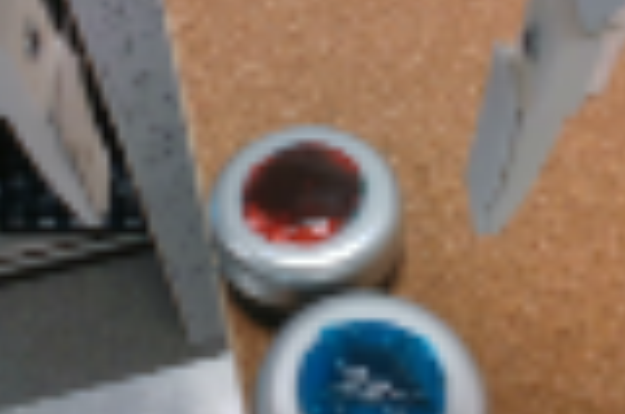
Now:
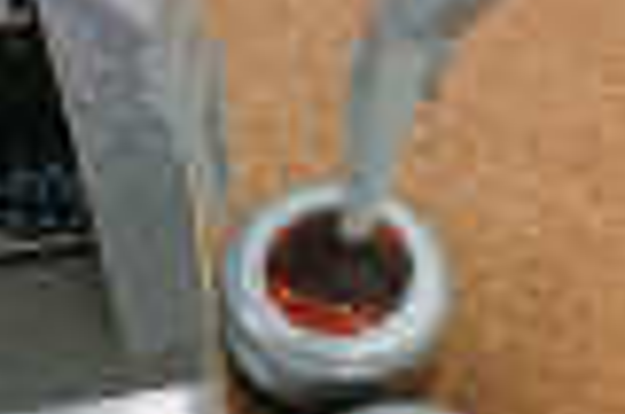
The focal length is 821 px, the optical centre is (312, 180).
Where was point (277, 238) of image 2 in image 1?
[251, 175]
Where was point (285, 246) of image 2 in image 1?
[258, 181]
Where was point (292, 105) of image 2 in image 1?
[273, 69]
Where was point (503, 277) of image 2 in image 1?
[458, 196]
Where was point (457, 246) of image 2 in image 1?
[418, 173]
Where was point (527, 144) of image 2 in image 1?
[482, 82]
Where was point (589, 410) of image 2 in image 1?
[534, 296]
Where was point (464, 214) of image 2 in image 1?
[425, 147]
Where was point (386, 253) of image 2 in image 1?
[341, 178]
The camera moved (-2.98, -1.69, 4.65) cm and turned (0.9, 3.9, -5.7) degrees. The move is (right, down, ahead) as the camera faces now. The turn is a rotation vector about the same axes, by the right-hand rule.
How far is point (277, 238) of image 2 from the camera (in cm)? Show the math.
Same point in image 1: (251, 175)
Lens distortion: small
With the camera's turn undone = (251, 175) rotated by (-0.9, -3.9, 5.7) degrees = (195, 179)
Disparity in x = 195 − 277 = -82 px
Pixels from centre = 195 − 312 = -117 px
Depth = (focal length × move right − pixels from centre × move ahead) ÷ disparity = (821 × (-2.98) − (-117) × 4.65) ÷ (-82) = (-2446.58 − (-544.05)) ÷ (-82) = -1902.53 ÷ (-82) = 23.2 cm
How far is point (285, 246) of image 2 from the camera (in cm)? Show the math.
Same point in image 1: (258, 181)
Lens distortion: small
With the camera's turn undone = (258, 181) rotated by (-0.9, -3.9, 5.7) degrees = (201, 186)
Disparity in x = 201 − 285 = -84 px
Pixels from centre = 201 − 312 = -111 px
Depth = (focal length × move right − pixels from centre × move ahead) ÷ disparity = (821 × (-2.98) − (-111) × 4.65) ÷ (-84) = (-2446.58 − (-516.15)) ÷ (-84) = -1930.43 ÷ (-84) = 23.0 cm
